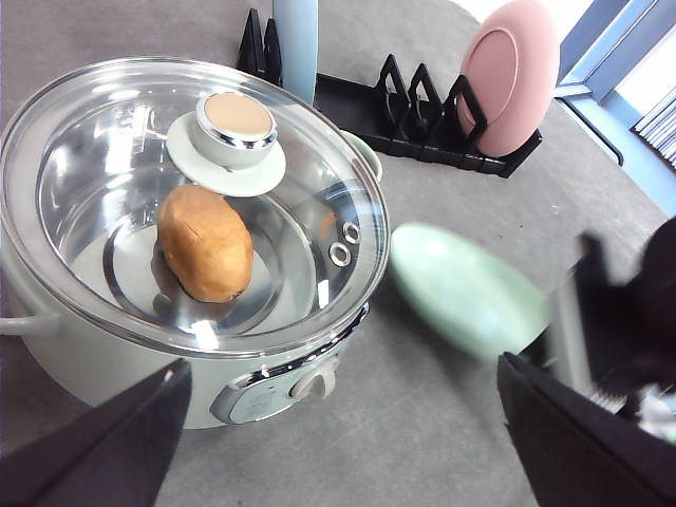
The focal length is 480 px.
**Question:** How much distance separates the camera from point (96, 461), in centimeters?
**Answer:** 8.4 centimeters

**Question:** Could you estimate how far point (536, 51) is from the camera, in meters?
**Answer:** 0.560 meters

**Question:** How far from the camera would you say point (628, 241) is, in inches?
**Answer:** 30.1 inches

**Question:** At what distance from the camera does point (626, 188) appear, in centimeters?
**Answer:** 87.5 centimeters

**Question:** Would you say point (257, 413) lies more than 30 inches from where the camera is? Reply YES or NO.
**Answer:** NO

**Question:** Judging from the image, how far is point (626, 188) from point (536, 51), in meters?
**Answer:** 0.441 meters

